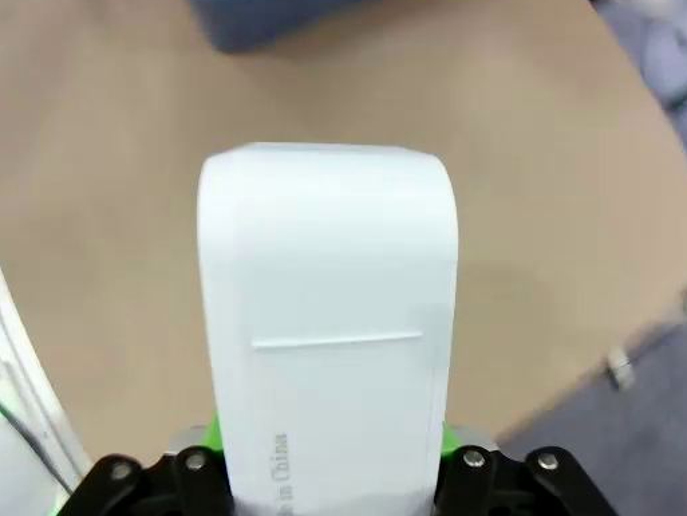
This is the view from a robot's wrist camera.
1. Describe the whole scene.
A gripper with black and green parts holds a white, rounded object in front of the camera. Behind it is a blurry tan surface with a dark blue item near the top. Grey and bluish areas show beyond the edge of the surface on the right.
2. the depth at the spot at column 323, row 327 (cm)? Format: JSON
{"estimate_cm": 9.0}
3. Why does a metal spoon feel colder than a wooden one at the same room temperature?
Metal conducts heat away from your hand faster than wood does.
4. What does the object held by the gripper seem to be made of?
It seems to be made of smooth, hard plastic.
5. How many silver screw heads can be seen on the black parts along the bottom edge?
There are four silver screw heads visible.
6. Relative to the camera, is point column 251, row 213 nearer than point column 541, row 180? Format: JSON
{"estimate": true}
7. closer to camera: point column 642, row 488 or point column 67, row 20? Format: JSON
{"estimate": "point column 67, row 20"}
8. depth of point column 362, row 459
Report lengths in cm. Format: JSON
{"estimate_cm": 9.6}
